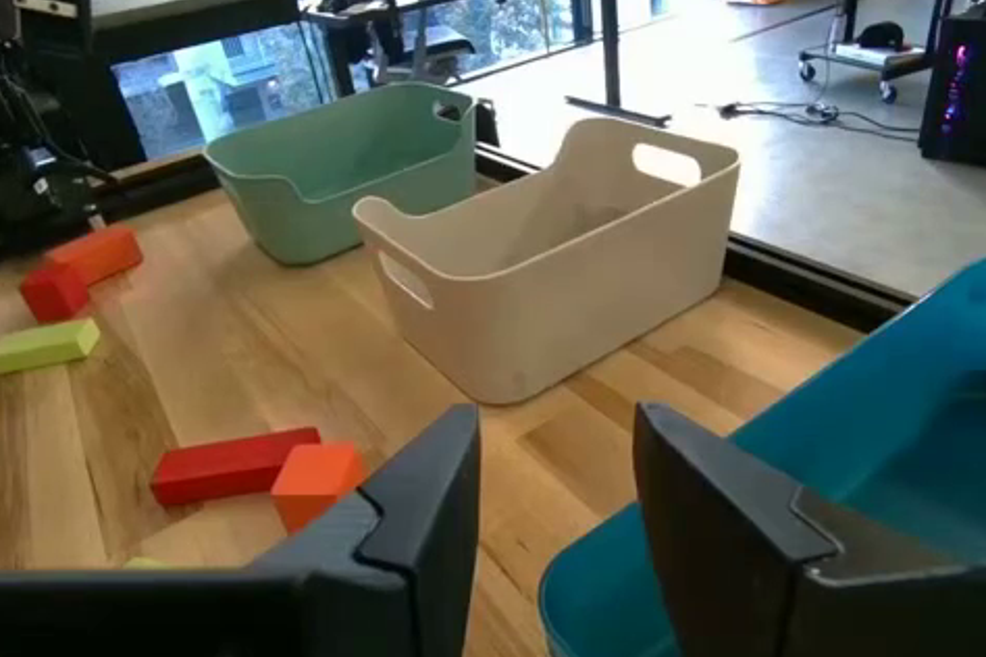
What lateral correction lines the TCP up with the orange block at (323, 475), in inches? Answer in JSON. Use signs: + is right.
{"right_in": -3.3}
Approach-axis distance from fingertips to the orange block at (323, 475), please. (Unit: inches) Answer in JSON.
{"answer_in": 5.6}
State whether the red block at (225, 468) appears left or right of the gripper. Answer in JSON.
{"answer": "left"}
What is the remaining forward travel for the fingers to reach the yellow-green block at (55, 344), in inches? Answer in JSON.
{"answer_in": 12.0}
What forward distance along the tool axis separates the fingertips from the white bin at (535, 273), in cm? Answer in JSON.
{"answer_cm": 19.9}
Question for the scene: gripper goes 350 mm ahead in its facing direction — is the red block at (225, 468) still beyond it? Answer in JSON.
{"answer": false}
